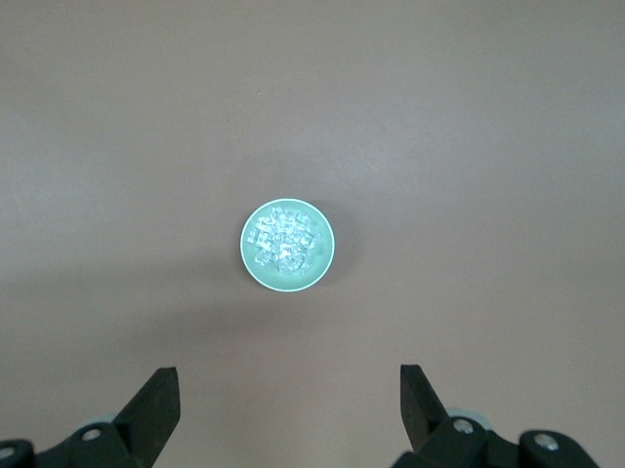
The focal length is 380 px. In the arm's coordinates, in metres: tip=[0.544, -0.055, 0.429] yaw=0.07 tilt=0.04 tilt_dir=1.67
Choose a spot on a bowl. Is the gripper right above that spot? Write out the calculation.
Bowl: pixel (268, 275)
Going straight down, the gripper lands at: (305, 253)
Gap right in the picture ≈ -0.056 m
Gap up in the picture ≈ -0.031 m
Picture right, in the arm's axes = (cos(yaw), sin(yaw)) = (cos(0.07), sin(0.07)) = (0.998, 0.070)
Picture up, in the arm's axes = (-sin(yaw), cos(yaw)) = (-0.070, 0.998)
Move = gap right × picture right + gap up × picture up = -0.056 × (0.998, 0.070) + (-0.031) × (-0.070, 0.998) = (-0.054, -0.035) m
Target = tip + move = (0.544, -0.055) + (-0.054, -0.035) = (0.490, -0.090) m
Length of the move = √((-0.054)² + (-0.035)²) = 0.064 m
Lined up (within 0.02 m)? 0.064 ≥ 0.02, so no
